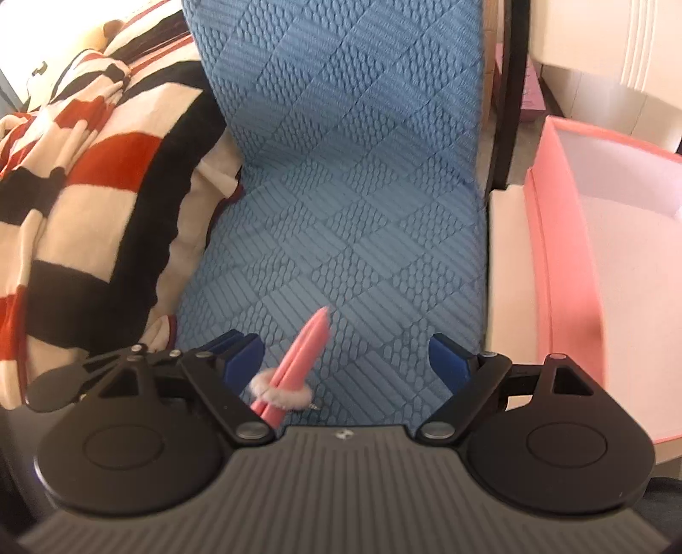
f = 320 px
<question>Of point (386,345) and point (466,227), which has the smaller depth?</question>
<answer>Point (386,345) is closest.</answer>
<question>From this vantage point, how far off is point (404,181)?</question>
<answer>Approximately 0.418 m.</answer>
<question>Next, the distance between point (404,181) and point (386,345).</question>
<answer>Best guess: 0.227 m.</answer>
